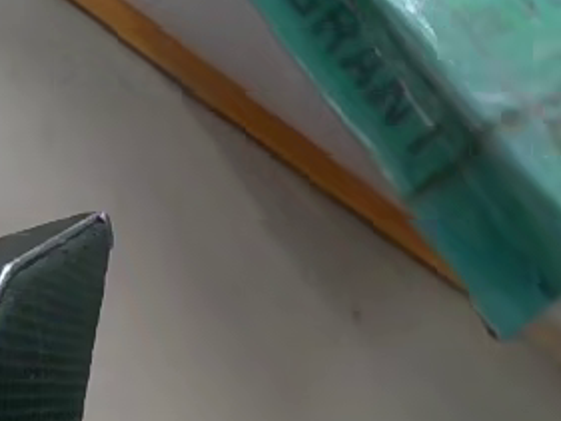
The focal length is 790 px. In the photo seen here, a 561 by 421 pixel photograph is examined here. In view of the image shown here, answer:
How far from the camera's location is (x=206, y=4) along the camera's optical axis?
16.2 centimetres

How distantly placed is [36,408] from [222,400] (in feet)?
0.168

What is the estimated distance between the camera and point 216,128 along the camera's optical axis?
0.163 m

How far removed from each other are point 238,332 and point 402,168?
4.0 cm

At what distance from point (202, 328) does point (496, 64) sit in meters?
0.068

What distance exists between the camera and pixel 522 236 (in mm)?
127

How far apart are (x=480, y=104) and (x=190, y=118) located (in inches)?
2.38

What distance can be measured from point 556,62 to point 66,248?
10.1 cm

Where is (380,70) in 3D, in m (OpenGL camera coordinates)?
(0.017, 0.024, -0.135)

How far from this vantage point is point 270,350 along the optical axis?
0.136 metres

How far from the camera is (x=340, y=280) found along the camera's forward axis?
15.6 cm

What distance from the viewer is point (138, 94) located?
15.8 cm

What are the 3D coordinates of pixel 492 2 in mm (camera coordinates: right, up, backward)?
(40, 40, -148)

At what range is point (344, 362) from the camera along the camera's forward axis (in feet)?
0.471

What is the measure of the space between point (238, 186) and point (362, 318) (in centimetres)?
3.5

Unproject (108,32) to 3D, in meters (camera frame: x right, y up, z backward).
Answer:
(-0.035, 0.037, -0.164)

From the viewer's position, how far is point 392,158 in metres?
0.138

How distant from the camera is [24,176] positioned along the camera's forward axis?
0.132 metres
